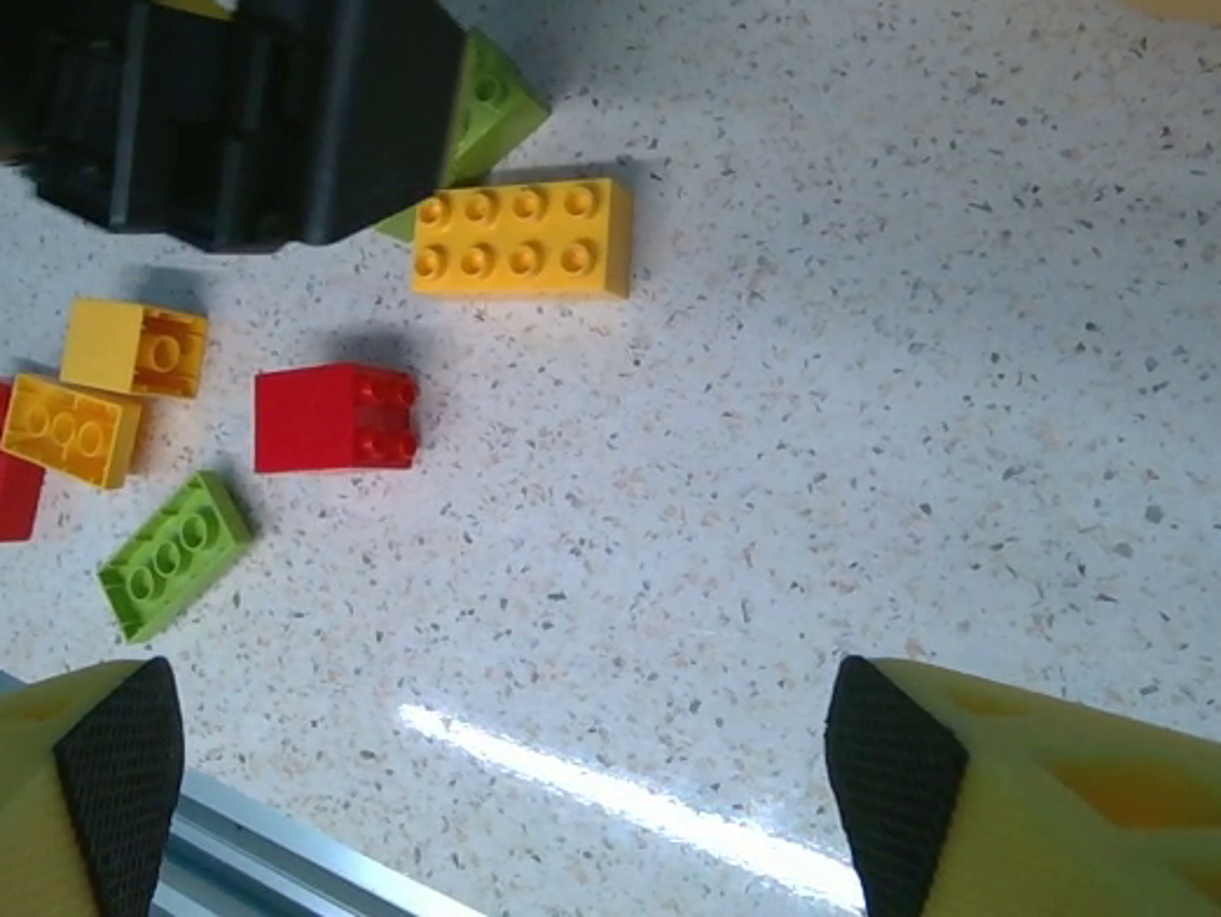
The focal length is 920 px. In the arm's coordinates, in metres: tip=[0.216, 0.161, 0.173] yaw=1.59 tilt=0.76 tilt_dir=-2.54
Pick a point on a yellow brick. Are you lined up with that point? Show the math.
Yellow brick: at (515, 239)
Going straight down, the gripper lands at: (797, 580)
Offset right in the image ≈ -0.069 m
Offset up in the image ≈ 0.095 m
Image right, in the arm's axes = (cos(yaw), sin(yaw)) = (cos(1.59), sin(1.59)) = (-0.019, 1.000)
Image up, in the arm's axes = (-sin(yaw), cos(yaw)) = (-1.000, -0.019)
Move = offset right * image right + offset up * image up = -0.069 * (-0.019, 1.000) + 0.095 * (-1.000, -0.019) = (-0.094, -0.071) m
New position = tip + move = (0.216, 0.161) + (-0.094, -0.071) = (0.122, 0.090) m
Length of the move = sqrt((-0.094)^2 + (-0.071)^2) = 0.118 m
Lined up (within 0.02 m)? 0.118 >= 0.02, so no
